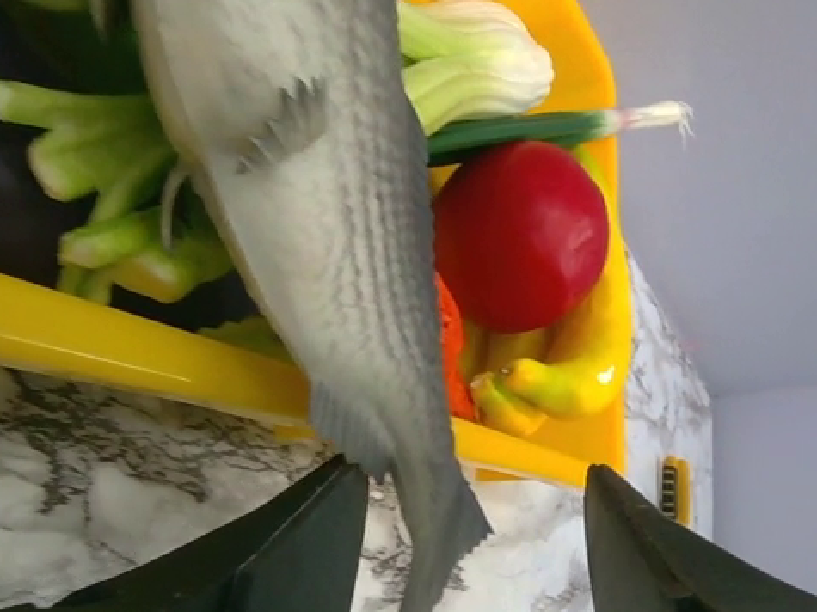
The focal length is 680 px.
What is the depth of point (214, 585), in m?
0.08
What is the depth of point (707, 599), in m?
0.07
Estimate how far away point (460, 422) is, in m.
0.21
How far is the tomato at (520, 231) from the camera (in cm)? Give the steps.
True size ≈ 7.4 cm
Endpoints: (506, 145), (536, 327)
Size in the image = √((536 - 506)² + (327 - 145)²) = 184 px
Distance = focal length · true size / size in the image = 680 · 7.4 / 184 = 27.3 cm
